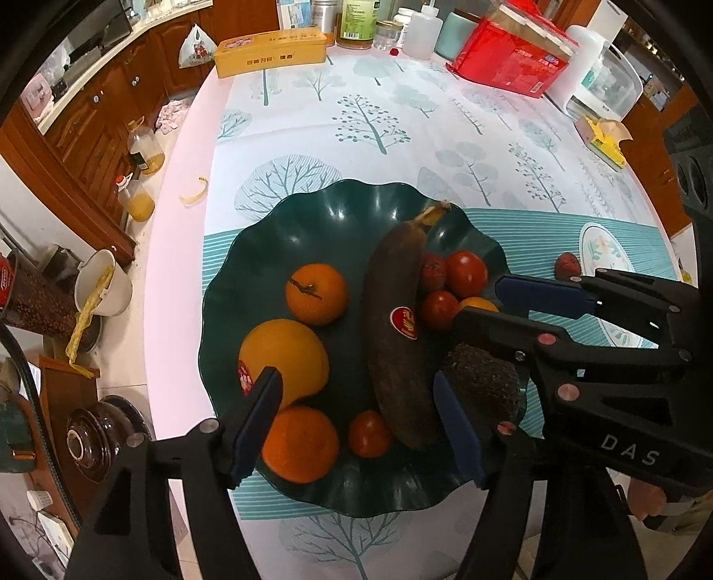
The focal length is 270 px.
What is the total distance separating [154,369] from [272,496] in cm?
13.0

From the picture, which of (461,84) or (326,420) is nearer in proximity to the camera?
(326,420)

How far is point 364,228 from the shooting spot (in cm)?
20.7

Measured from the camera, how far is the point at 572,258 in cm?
21.7

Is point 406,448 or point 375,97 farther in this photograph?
point 375,97

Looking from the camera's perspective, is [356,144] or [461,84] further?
[461,84]

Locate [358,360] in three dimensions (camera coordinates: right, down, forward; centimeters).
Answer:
(0.2, 3.9, 18.0)

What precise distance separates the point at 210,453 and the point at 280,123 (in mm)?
316

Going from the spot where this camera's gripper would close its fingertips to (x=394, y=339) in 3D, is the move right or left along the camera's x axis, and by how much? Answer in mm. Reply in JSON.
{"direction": "right", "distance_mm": 22}

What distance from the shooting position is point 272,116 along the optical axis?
0.848ft

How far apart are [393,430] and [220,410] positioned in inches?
4.08

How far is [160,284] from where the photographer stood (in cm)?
18.7

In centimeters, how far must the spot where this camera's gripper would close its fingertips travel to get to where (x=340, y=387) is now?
4.9

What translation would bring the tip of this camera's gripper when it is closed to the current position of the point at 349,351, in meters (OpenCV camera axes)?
(-0.004, -0.002, 0.051)

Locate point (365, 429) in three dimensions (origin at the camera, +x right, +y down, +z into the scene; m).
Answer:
(0.006, 0.073, 0.147)

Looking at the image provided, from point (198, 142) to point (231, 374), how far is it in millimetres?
265

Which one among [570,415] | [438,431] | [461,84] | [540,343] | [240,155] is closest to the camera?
[570,415]

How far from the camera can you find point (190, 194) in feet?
0.704

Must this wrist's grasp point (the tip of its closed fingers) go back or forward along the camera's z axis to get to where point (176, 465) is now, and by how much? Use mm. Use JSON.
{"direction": "back", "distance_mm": 71}

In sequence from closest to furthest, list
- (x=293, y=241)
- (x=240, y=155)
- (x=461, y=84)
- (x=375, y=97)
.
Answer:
(x=293, y=241) → (x=240, y=155) → (x=375, y=97) → (x=461, y=84)

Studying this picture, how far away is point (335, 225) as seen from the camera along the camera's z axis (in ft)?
0.666

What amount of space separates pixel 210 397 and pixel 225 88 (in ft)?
1.354

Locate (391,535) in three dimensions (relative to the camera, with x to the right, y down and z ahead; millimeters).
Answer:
(28, 174, 149)

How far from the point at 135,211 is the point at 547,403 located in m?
1.433

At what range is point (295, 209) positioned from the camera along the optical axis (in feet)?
0.628

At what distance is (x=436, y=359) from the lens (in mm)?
185

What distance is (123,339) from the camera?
2.681 ft
